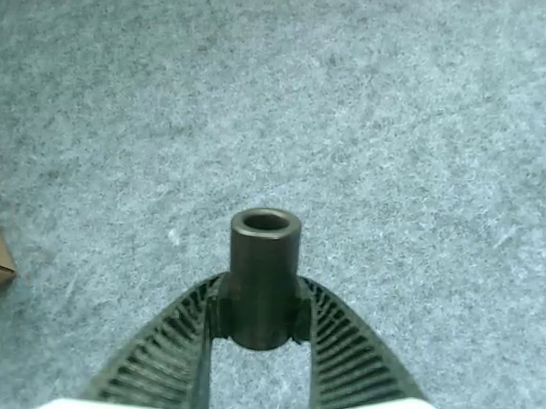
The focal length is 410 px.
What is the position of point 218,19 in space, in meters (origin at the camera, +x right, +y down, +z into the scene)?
(-0.032, -0.111, 0.251)

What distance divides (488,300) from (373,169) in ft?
0.261

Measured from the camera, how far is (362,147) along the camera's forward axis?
212 millimetres

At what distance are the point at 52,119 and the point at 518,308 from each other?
0.256 metres

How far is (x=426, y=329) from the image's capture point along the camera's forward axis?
179mm

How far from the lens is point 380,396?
0.080m

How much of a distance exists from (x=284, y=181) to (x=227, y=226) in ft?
0.121

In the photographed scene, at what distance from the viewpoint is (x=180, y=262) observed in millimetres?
201

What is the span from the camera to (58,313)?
198 millimetres

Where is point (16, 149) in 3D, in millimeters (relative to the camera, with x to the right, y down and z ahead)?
(-141, -31, 233)

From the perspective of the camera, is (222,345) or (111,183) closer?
(222,345)

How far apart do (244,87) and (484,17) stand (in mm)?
142

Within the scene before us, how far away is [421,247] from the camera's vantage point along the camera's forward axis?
19.1 centimetres

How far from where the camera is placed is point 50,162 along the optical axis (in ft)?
0.746

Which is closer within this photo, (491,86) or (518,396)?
(518,396)

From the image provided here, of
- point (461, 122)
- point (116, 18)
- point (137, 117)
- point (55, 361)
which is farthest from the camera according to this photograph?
point (116, 18)

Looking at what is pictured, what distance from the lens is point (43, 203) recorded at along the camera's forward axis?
219 millimetres
